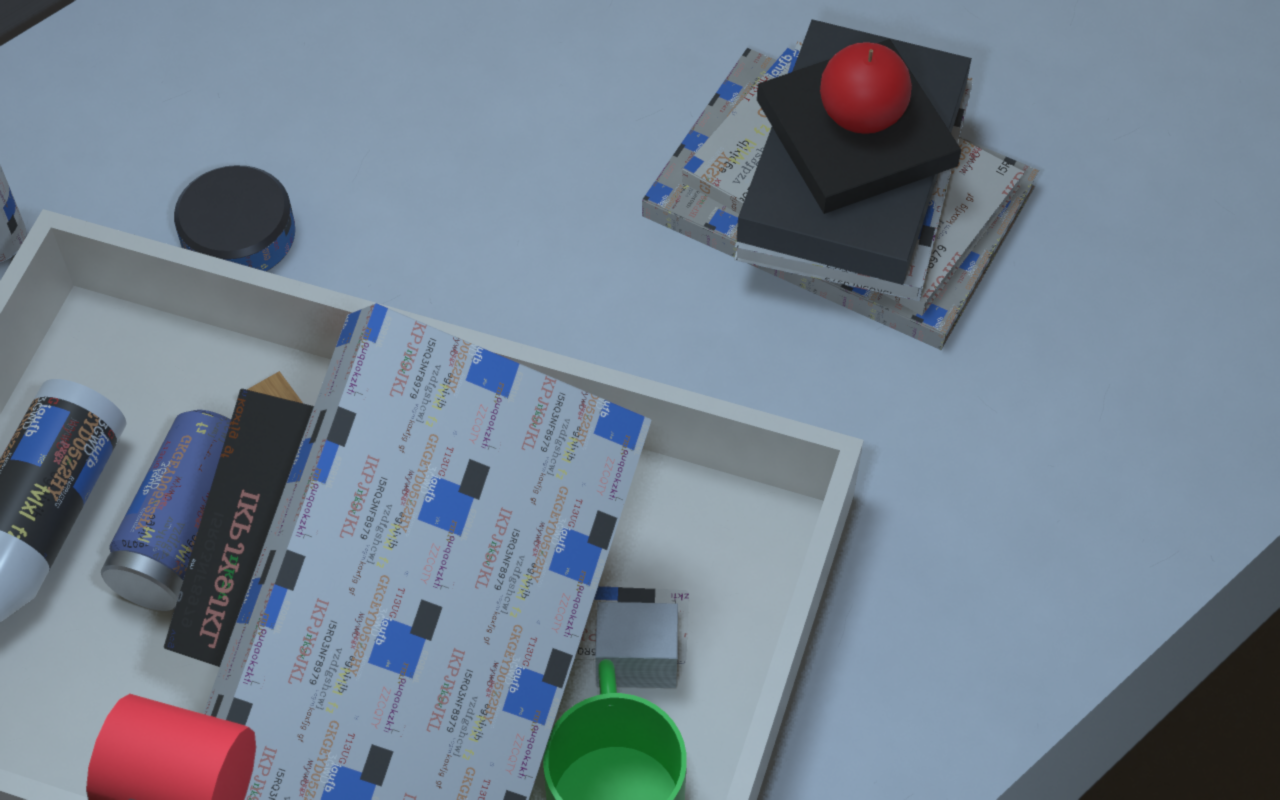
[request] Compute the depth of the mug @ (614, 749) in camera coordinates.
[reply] 1.38m
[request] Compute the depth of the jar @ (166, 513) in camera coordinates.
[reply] 1.40m
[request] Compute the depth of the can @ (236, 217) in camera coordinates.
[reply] 1.56m
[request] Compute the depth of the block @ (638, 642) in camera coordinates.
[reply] 1.37m
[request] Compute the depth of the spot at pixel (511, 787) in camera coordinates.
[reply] 1.25m
